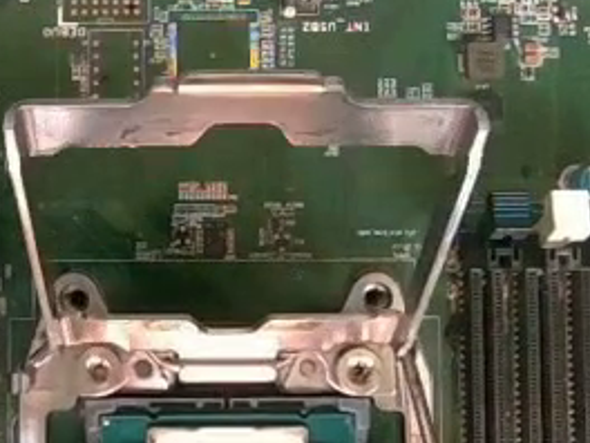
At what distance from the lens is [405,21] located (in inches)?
6.76

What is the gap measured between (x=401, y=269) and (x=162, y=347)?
4.7 centimetres

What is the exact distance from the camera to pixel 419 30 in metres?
0.172

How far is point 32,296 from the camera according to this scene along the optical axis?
0.161 m

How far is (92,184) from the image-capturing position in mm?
163

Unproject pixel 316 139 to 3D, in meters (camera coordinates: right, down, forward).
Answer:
(0.004, -0.015, 0.168)

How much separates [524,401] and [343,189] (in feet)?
0.166

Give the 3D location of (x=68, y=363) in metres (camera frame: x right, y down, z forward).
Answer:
(-0.041, 0.026, 0.157)

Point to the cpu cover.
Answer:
(246, 117)

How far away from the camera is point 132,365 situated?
158mm

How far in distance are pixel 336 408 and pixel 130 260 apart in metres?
0.046

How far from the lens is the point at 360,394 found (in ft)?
0.530

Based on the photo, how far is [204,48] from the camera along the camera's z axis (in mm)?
166

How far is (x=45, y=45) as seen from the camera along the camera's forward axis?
16.2 centimetres

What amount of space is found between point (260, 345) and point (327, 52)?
2.22 inches
